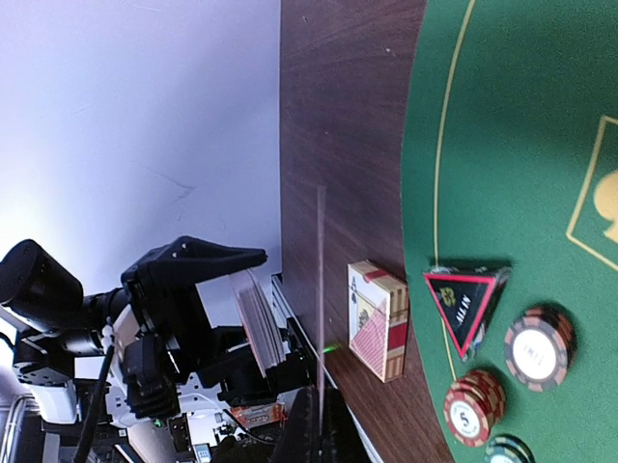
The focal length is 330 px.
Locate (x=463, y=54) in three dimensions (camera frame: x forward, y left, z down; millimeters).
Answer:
(151, -83, -97)

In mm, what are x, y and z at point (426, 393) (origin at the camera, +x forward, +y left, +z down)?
(233, -91, 133)

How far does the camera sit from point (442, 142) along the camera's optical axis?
0.603 feet

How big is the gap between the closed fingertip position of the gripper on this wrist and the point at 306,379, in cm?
43.6

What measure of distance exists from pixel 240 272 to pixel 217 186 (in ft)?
1.163

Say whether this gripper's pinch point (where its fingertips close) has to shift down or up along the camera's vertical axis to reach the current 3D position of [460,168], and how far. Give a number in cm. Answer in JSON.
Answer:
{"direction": "up", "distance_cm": 9.0}

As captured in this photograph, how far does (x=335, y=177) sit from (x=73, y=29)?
0.462m

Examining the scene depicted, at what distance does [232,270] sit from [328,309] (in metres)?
0.219

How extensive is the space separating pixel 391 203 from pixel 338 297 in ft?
0.538

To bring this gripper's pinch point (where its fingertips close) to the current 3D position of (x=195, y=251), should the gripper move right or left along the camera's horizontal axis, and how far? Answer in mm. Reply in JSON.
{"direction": "left", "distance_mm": 94}

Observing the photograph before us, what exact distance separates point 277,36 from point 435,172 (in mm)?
393

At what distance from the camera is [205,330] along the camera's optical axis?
269mm

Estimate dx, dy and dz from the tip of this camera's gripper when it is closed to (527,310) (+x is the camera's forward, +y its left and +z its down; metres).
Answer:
(0.047, -0.108, -0.013)

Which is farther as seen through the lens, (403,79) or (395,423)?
(395,423)

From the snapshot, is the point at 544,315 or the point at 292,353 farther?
the point at 292,353

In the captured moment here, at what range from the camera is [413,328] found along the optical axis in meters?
0.239

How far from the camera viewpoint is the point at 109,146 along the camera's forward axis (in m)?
0.448

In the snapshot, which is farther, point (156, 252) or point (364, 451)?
point (156, 252)

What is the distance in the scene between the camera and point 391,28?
0.674 feet

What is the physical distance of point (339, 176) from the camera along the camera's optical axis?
327mm

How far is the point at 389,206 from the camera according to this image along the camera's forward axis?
0.830 ft

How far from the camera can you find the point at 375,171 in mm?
265

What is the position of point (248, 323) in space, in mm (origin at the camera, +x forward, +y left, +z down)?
(191, 40, 57)

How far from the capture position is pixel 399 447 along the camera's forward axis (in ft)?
0.918

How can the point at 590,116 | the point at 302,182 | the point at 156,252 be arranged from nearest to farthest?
the point at 590,116 → the point at 156,252 → the point at 302,182

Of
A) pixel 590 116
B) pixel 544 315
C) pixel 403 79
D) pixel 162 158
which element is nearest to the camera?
pixel 590 116

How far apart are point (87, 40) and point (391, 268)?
1.729ft
